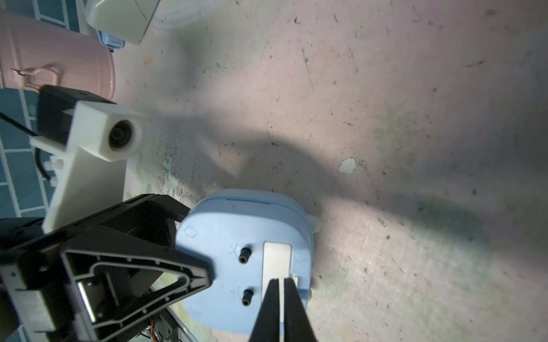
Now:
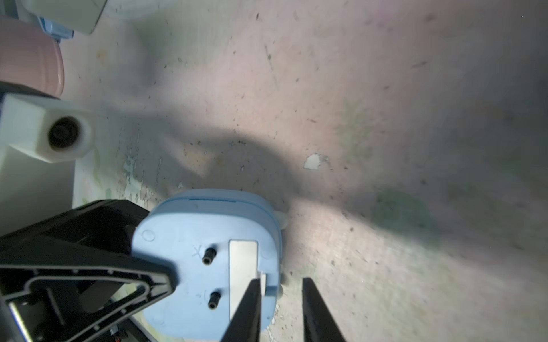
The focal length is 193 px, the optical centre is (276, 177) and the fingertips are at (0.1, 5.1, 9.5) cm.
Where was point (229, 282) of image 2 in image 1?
[262, 282]
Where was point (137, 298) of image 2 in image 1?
[178, 289]
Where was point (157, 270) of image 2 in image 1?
[197, 264]
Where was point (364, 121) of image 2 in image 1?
[406, 125]
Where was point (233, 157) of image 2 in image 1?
[266, 158]
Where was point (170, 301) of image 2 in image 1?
[207, 294]
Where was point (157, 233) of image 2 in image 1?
[198, 230]
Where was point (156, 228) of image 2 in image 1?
[197, 225]
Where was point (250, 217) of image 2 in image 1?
[284, 220]
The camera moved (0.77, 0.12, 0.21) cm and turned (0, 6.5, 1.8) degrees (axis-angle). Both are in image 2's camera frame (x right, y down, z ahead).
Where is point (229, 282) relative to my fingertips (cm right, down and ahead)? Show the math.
In image 1: (262, 282)
Lens distortion: small
Corrected for the turn = (262, 282) rotated by (0, -6.5, -1.8) degrees = (243, 284)
Parallax in x = 243 − 229 = 14 px
Pixels from centre = 243 − 276 = -33 px
Depth = (focal length × move right − pixels from centre × move ahead) / parallax = (193 × 0.77 − (-33) × 0.21) / 14 = (148.61 − (-6.93)) / 14 = 155.54 / 14 = 11.1 cm
Right of the camera ≈ -2.7 cm
Down from the camera ≈ 5.7 cm
Offset = (right, down, depth) − fingertips = (-2.7, 5.7, 11.1) − (0.1, 5.1, 9.5) = (-2.8, 0.6, 1.6) cm
Between the fingers? maybe
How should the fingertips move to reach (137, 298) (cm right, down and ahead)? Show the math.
In image 1: (178, 289)
Lens distortion: small
Corrected for the turn = (178, 289) rotated by (0, -6.5, -1.8) degrees = (153, 300)
Parallax in x = 153 − 137 = 16 px
Pixels from centre = 153 − 276 = -123 px
Depth = (focal length × move right − pixels from centre × move ahead) / parallax = (193 × 0.77 − (-123) × 0.21) / 16 = (148.61 − (-25.83)) / 16 = 174.44 / 16 = 10.9 cm
Right of the camera ≈ -7.9 cm
Down from the camera ≈ 6.4 cm
Offset = (right, down, depth) − fingertips = (-7.9, 6.4, 10.9) − (0.1, 5.1, 9.5) = (-8.0, 1.3, 1.4) cm
Between the fingers? no
